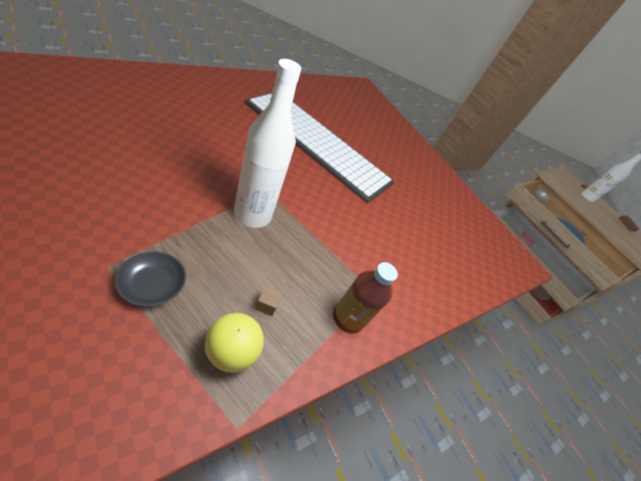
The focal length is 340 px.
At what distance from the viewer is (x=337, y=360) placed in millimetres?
545

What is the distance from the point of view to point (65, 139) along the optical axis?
64.7cm

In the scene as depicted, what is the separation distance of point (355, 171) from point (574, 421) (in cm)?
160.8

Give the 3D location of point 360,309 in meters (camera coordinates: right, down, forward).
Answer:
(0.061, 0.107, 0.524)

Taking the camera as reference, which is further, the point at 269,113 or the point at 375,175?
the point at 375,175

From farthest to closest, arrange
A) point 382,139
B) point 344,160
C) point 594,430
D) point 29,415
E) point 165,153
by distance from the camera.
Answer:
point 594,430
point 382,139
point 344,160
point 165,153
point 29,415

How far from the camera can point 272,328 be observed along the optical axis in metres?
0.54

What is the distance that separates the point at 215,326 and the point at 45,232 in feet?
1.04

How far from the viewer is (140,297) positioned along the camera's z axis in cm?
50.3

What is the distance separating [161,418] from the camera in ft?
1.39

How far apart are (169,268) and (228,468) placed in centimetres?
81.6

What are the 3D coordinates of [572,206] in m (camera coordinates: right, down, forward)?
(1.261, -0.170, 1.700)

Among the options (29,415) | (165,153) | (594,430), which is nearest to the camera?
(29,415)

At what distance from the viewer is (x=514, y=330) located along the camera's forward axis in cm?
177.3

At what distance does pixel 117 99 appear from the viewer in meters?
0.76

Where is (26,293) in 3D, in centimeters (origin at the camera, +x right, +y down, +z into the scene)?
(-40.1, 7.3, 46.2)

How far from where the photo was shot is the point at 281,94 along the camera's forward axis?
0.48m

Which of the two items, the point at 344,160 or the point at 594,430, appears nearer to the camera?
the point at 344,160

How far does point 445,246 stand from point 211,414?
0.61 meters

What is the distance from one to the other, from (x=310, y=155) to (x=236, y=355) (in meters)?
0.56

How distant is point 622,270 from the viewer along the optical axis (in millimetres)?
1640

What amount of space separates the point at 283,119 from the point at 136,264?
12.48 inches

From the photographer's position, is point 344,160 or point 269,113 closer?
point 269,113
